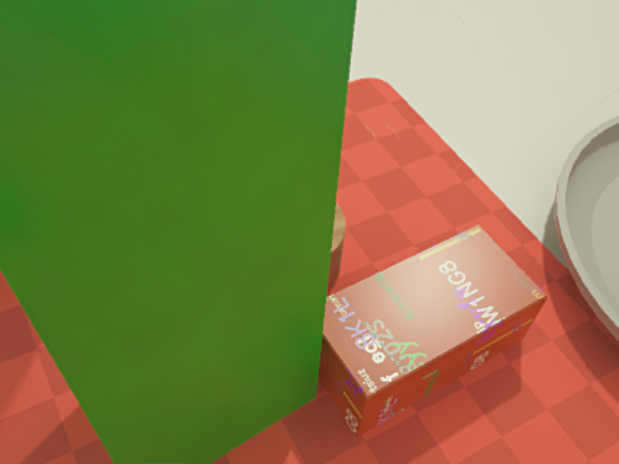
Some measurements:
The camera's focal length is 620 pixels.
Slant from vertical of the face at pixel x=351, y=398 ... 0 degrees
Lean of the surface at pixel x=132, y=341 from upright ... 0 degrees
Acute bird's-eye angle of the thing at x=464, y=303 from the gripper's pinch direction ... 34 degrees
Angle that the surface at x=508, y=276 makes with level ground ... 0 degrees
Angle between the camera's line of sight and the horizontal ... 49 degrees
